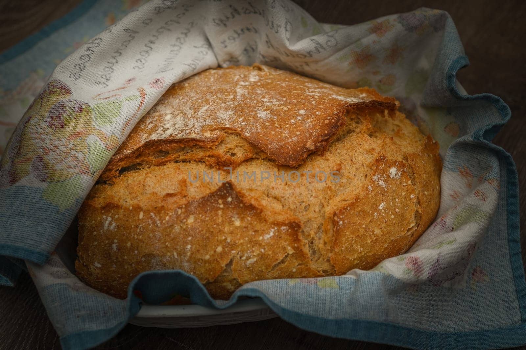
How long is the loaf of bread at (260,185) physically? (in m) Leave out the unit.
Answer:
0.255
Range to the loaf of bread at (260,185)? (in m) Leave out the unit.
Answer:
0.426
